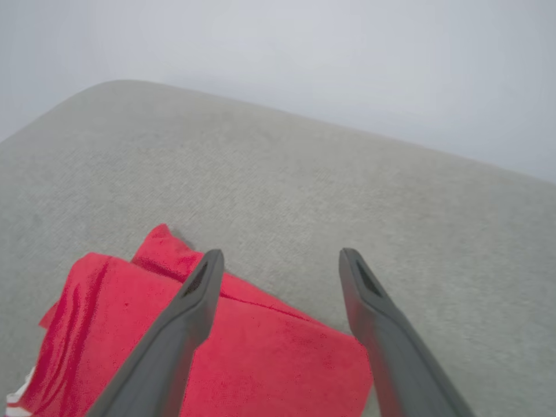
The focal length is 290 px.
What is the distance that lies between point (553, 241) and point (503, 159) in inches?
10.21

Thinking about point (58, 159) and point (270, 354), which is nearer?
point (270, 354)

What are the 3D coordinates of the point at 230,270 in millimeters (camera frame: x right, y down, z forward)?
(-42, 56, 253)

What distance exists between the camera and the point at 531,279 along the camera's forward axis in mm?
237

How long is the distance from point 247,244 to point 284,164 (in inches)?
4.82

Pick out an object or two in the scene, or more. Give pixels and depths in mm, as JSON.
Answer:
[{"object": "garment", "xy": [260, 355], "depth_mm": 206}]

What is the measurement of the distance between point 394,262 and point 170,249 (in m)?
0.20

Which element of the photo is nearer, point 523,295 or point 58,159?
point 523,295

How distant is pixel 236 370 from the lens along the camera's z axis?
0.664 feet

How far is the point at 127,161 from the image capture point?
1.221 feet

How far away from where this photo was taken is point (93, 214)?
1.026ft

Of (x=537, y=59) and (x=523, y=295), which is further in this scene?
(x=537, y=59)

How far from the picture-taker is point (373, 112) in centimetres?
51.6

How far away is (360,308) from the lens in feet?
0.27

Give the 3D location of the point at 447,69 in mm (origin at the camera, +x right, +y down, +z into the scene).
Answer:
(251, -205, 415)

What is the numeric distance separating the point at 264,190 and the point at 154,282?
0.480ft

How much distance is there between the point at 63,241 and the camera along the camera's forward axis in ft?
0.96

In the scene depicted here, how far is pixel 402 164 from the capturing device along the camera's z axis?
345mm
